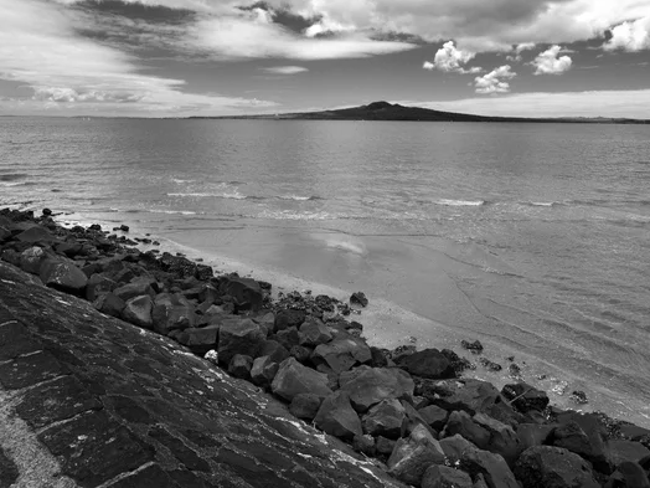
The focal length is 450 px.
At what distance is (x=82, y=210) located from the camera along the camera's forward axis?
2687cm

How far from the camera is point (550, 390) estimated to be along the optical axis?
9.67m

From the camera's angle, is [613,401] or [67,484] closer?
[67,484]

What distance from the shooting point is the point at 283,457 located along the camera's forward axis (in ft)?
17.0

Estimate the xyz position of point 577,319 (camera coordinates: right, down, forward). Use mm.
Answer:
(7375, 2209, 12780)

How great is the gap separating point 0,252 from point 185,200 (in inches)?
692

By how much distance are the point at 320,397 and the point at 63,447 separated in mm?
4369

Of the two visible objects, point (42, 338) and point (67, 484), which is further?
point (42, 338)

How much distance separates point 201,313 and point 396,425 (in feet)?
19.7

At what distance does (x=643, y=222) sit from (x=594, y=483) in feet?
77.3

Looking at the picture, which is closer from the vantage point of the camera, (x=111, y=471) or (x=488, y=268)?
(x=111, y=471)

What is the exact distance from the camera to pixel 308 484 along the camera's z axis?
185 inches

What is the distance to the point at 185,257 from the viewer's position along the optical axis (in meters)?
17.3

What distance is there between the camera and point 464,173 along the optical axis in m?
46.5

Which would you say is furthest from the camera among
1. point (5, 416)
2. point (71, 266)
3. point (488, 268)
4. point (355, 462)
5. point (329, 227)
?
point (329, 227)

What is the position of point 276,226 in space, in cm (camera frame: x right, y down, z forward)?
(-253, -91, 2335)

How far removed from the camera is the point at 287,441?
19.5 ft

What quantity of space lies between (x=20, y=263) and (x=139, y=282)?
9.29ft

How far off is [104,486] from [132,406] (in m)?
1.28

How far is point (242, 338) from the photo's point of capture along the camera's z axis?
9007mm

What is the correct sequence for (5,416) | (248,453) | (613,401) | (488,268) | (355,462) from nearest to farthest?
(5,416) < (248,453) < (355,462) < (613,401) < (488,268)

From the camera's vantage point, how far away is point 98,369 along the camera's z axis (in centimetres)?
546

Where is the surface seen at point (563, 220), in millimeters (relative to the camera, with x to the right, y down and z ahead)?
(13745, -1358, 25193)
